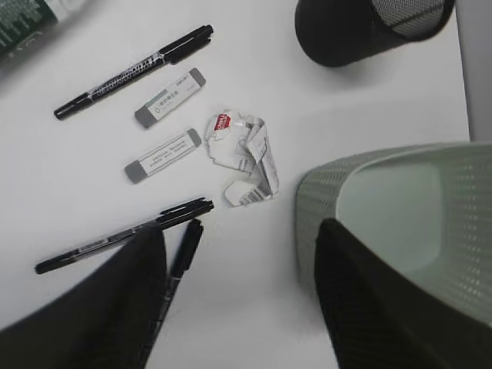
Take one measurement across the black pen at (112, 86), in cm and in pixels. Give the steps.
Physical size ≈ 13.9 cm
Edge pixels: (57, 117), (213, 31)
Apparent size = √((213 - 57)² + (117 - 31)²) = 178 px
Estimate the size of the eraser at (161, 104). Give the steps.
Physical size ≈ 6.4 cm
Edge pixels: (139, 122), (201, 74)
Apparent size = √((201 - 139)² + (122 - 74)²) = 78 px
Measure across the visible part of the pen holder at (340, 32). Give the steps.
Physical size ≈ 11.7 cm
Edge pixels: (297, 33), (437, 33)
Apparent size = 437 - 297 = 140 px
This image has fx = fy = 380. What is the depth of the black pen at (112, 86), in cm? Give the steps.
Depth = focal length × physical size / apparent size = 380 × 13.9 / 178 = 29.7 cm
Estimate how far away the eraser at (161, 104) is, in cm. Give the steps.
Depth = focal length × physical size / apparent size = 380 × 6.4 / 78 = 31.2 cm
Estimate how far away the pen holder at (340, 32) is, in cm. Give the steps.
Depth = focal length × physical size / apparent size = 380 × 11.7 / 140 = 31.8 cm
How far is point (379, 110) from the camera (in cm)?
37.8
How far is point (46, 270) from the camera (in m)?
0.285
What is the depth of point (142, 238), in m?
0.103
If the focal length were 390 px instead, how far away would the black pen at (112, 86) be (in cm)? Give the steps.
Depth = focal length × physical size / apparent size = 390 × 13.9 / 178 = 30.5 cm
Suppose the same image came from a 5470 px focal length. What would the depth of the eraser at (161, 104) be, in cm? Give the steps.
Depth = focal length × physical size / apparent size = 5470 × 6.4 / 78 = 448.8 cm
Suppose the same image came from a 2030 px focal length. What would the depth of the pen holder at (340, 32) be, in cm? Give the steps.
Depth = focal length × physical size / apparent size = 2030 × 11.7 / 140 = 169.7 cm
